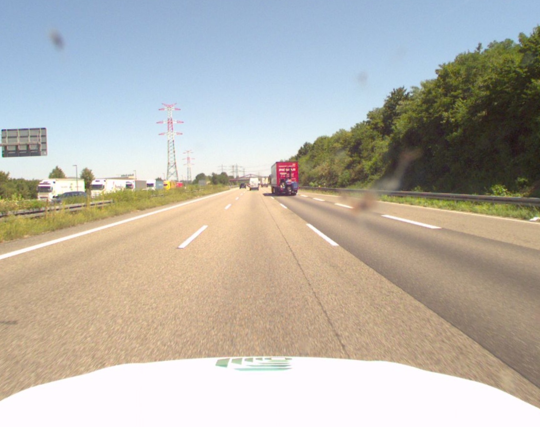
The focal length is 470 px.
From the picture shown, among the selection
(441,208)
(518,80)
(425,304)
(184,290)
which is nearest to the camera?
(425,304)

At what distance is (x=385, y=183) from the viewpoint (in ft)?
158

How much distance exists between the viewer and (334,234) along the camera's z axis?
13.7 metres

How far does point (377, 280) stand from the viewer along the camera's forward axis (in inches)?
290

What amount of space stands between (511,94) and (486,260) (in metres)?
21.4

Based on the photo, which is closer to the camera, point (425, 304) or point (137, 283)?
point (425, 304)

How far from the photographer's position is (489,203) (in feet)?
81.5

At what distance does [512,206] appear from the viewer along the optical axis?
1997cm

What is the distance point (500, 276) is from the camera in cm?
754

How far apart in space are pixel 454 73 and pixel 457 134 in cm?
714

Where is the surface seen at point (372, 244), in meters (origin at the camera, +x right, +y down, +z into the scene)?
(2.39, 0.70, 11.38)

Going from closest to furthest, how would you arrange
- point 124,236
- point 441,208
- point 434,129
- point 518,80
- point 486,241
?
point 486,241
point 124,236
point 441,208
point 518,80
point 434,129

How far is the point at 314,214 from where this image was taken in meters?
22.6

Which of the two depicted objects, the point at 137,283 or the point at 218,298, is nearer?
the point at 218,298

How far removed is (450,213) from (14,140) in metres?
45.1

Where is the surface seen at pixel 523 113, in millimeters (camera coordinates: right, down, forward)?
(14432, -5690, 27396)

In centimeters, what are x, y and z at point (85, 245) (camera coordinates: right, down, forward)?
(-478, 80, 1201)

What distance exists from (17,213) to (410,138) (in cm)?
3699

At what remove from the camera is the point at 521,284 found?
22.9 feet

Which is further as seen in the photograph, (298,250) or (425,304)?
(298,250)

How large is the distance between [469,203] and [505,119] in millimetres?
7187

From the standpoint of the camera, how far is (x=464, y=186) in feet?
105

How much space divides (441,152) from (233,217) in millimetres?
22854
